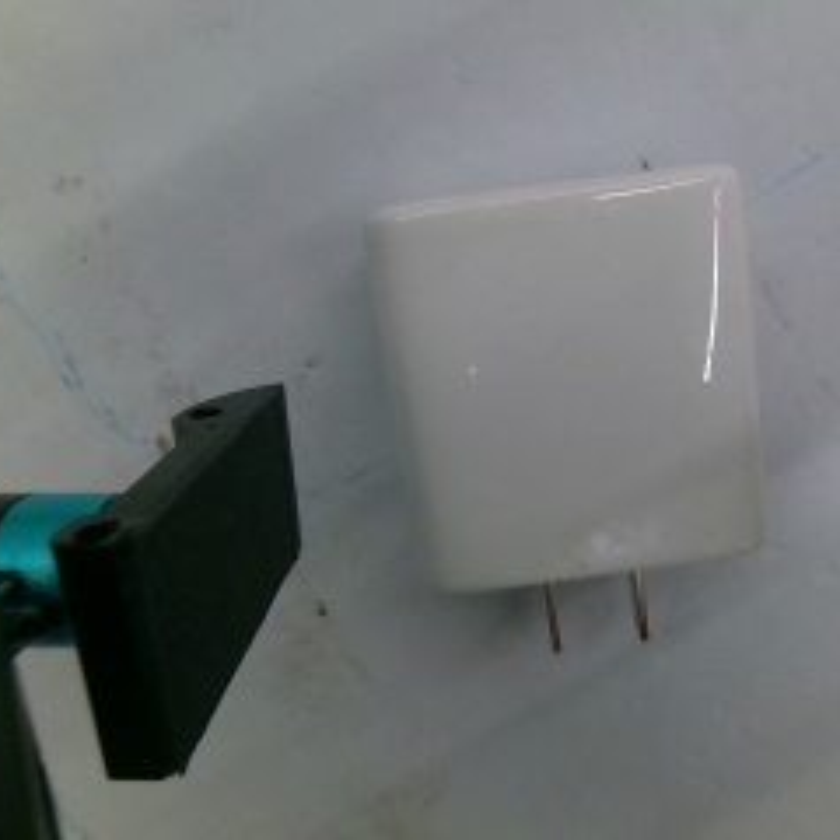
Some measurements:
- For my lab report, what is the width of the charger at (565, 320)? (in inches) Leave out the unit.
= 1.6
